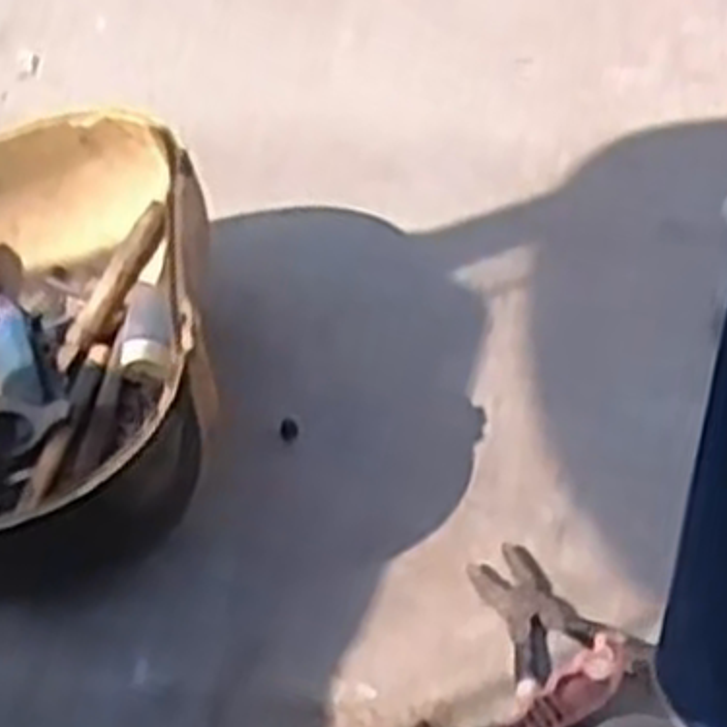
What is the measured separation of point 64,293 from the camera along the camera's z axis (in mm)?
1142

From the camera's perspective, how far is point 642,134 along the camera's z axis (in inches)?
52.24

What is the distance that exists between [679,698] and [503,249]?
560 mm

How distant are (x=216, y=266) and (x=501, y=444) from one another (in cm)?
30.0

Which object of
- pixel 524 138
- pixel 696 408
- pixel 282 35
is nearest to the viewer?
pixel 696 408

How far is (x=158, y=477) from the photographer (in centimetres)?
91.7

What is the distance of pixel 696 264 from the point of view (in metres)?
1.138

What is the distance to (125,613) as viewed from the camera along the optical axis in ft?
3.222

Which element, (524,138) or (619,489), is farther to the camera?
(524,138)

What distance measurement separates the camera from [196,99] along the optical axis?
4.590 ft

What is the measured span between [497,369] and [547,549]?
0.184m

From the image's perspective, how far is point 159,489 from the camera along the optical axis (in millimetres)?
922

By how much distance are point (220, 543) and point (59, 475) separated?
5.39 inches

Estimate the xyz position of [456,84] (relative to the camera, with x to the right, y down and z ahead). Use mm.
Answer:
(92, -275, 1386)

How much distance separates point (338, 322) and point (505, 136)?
11.41 inches

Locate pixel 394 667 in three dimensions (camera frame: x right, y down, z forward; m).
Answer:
(0.021, 0.198, 0.938)

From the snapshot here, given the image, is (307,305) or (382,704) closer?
(382,704)

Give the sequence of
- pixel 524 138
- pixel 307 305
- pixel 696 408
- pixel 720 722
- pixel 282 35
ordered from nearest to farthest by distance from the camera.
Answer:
pixel 720 722 < pixel 696 408 < pixel 307 305 < pixel 524 138 < pixel 282 35

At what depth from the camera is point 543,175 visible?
1299 mm

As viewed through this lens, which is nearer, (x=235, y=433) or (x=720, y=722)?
(x=720, y=722)

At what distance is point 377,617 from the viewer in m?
0.966

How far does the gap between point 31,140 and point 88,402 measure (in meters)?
0.215

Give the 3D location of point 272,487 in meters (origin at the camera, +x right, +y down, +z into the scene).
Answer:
(-0.065, 0.089, 1.041)
